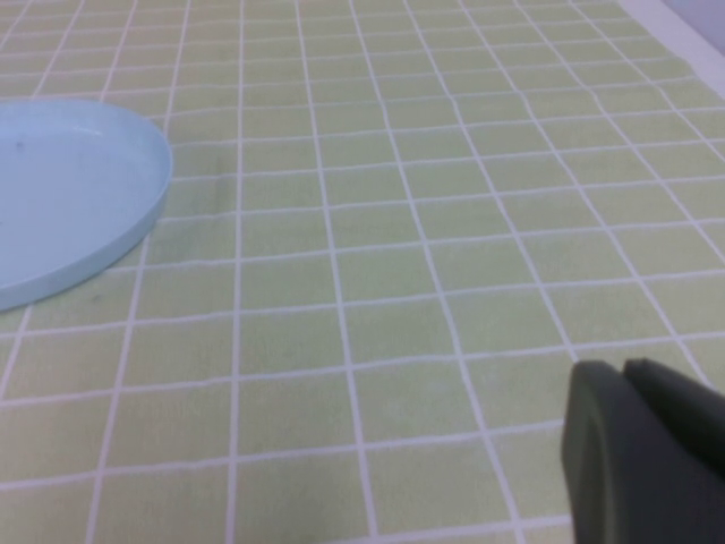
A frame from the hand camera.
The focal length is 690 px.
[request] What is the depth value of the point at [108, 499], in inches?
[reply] around 10 in
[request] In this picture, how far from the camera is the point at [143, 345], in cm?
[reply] around 33 cm
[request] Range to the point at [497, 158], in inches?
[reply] around 18 in
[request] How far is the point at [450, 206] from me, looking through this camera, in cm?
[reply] around 41 cm
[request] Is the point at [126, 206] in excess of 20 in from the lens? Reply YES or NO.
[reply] NO
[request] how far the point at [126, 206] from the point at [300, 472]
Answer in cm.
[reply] around 22 cm
